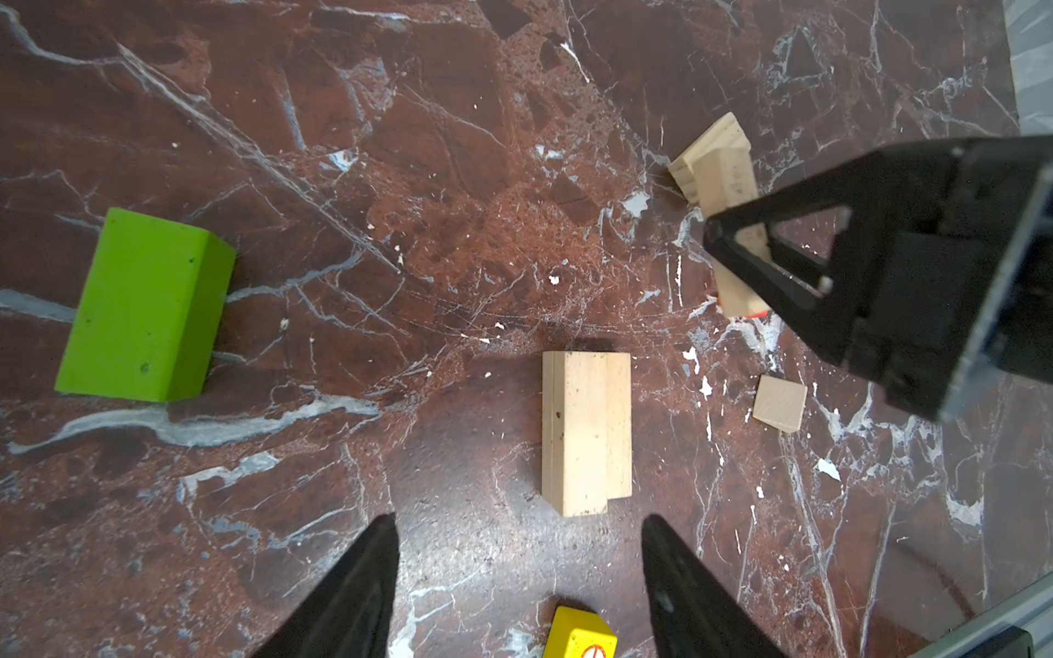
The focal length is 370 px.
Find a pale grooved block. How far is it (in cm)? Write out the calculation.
Location: (780, 396)
Edges: (774, 426), (785, 380)
Size in pixels = √((785 - 774)² + (426 - 380)²) = 47 px
Actual size ≈ 3.1 cm
Depth = focal length × actual size / size in pixels = 370 × 3.1 / 47 = 24.4 cm
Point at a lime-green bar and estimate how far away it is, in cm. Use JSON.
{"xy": [159, 277], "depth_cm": 13.6}
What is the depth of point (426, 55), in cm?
20.1
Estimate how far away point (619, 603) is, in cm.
21.7
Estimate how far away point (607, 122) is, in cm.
23.9
